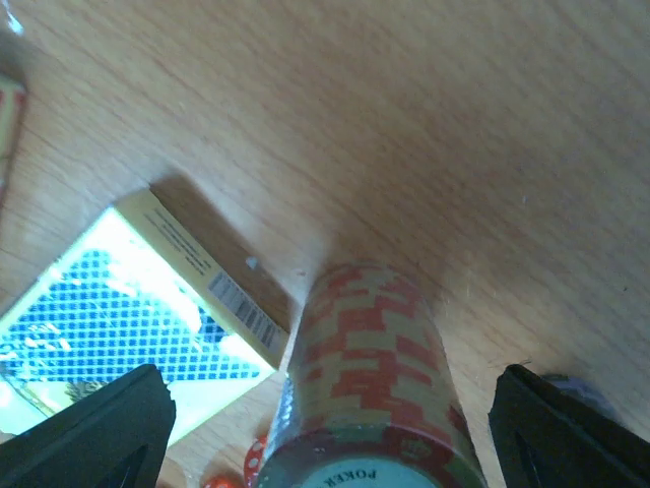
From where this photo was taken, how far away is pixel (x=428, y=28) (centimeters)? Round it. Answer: It's 10 centimeters away.
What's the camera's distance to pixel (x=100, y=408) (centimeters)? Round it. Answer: The camera is 7 centimeters from pixel (x=100, y=408).
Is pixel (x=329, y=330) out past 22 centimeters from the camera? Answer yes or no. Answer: No.
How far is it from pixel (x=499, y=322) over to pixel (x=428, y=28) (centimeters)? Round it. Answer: It comes to 9 centimeters.
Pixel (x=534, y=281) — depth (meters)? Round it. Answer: Maybe 0.12 meters.
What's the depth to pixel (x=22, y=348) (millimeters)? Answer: Around 118 millimeters.
